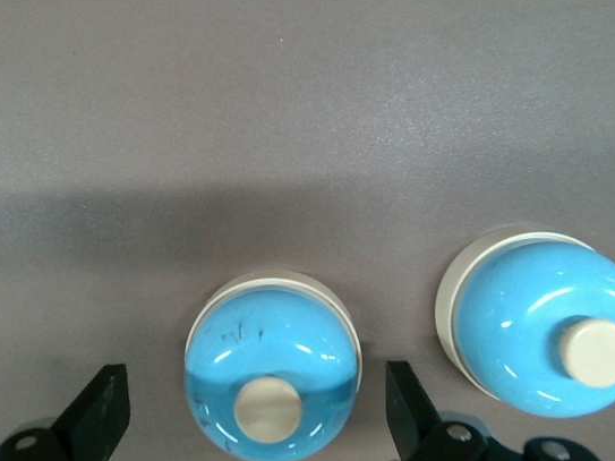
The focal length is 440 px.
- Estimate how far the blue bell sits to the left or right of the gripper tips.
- Something like 0.7 cm right.
